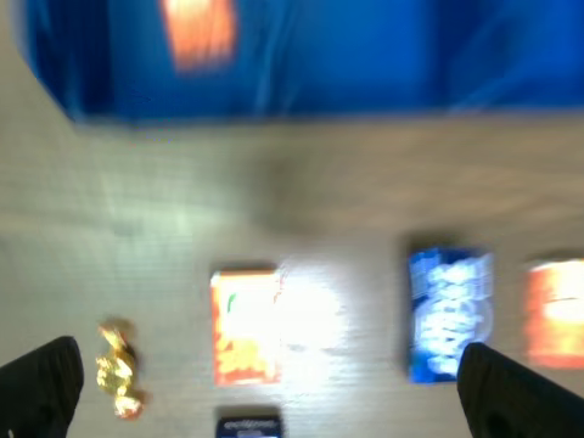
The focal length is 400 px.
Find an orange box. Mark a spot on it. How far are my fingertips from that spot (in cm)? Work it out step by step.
Where the fingertips would meet: pixel (262, 365), depth: about 9.6 cm
Orange box: pixel (200, 28), depth: about 23.4 cm
Ahead = object depth - fingertip depth = 23.4 - 9.6 = 13.8 cm
Right of the fingertips: about -3.7 cm
Down from the fingertips: about -15.0 cm
Straight-line distance = sqrt(ahead^2 + right^2 + down^2) = sqrt(13.8^2 + (-3.7)^2 + (-15.0)^2) = 20.7 cm
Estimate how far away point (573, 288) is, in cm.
25.8
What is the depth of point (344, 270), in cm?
24.7
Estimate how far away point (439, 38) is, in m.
0.246
